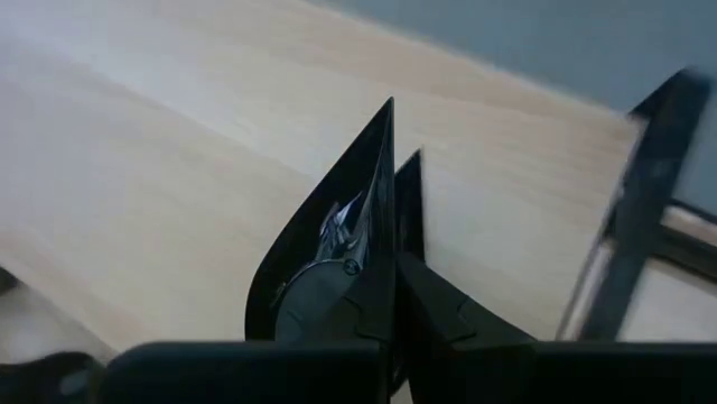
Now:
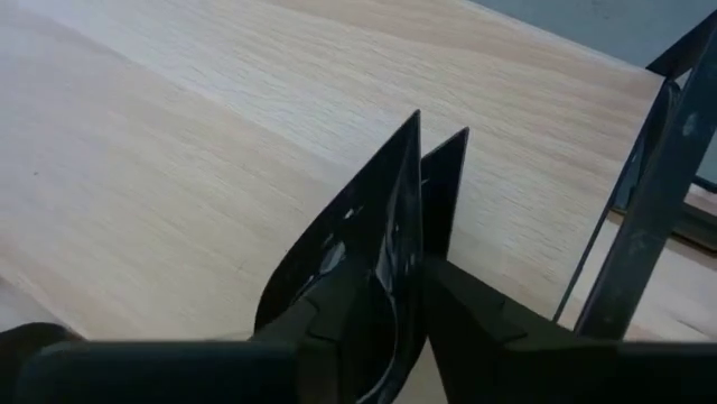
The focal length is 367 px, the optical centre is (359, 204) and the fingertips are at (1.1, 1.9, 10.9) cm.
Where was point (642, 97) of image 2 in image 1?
[622, 139]
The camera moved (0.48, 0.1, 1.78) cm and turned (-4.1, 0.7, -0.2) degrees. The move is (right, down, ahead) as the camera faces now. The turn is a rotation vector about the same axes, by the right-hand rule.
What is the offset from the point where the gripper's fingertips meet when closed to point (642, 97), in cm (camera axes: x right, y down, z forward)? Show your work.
In image 1: (622, 139)
Lens distortion: small
Without the rotation = (622, 139) rotated by (4.1, -0.7, 0.2) degrees = (619, 113)
Parallax in x = 619 - 642 = -23 px
Pixels from centre = 619 - 359 = 260 px
Depth = (focal length * move right - pixels from centre * move ahead) / parallax = (367 * 0.48 - 260 * 1.78) / (-23) = (176.16 - 462.8) / (-23) = -286.64 / (-23) = 12.5 cm
Right of the camera: about 9.8 cm
Down from the camera: about -3.7 cm
From the fingertips = (right, down, depth) - fingertips = (9.8, -3.7, 12.5) - (1.1, 1.9, 10.9) = (8.7, -5.6, 1.6) cm
Between the fingers? no
